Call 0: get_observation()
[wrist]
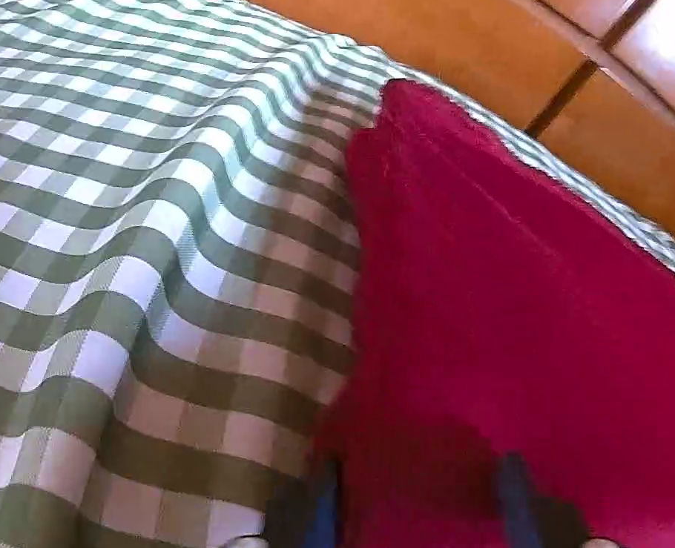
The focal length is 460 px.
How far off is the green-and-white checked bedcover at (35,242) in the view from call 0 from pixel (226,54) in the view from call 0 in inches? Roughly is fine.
My estimate is 8in.
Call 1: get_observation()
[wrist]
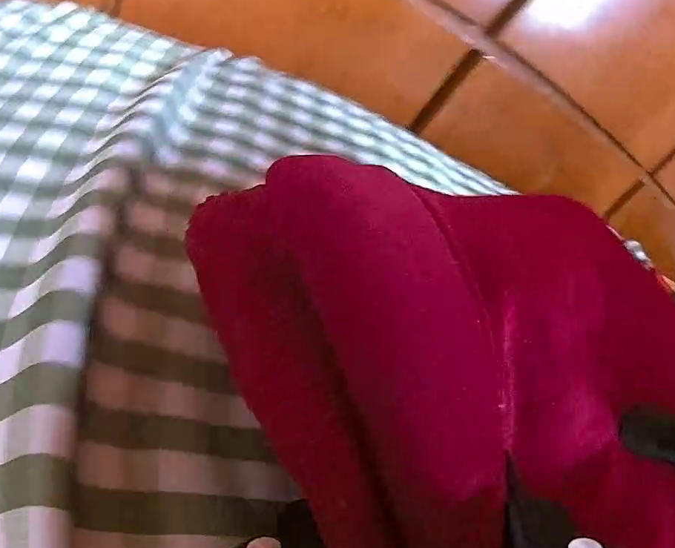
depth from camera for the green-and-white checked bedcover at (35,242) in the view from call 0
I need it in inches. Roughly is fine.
Its depth is about 6in.
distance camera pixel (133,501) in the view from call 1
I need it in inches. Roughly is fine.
About 5in.
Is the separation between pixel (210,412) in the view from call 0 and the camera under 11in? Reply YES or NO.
YES
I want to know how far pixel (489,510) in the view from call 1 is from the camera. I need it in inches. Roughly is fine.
The depth is 3in.
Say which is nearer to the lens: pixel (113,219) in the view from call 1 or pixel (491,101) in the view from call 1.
Looks like pixel (113,219) in the view from call 1.
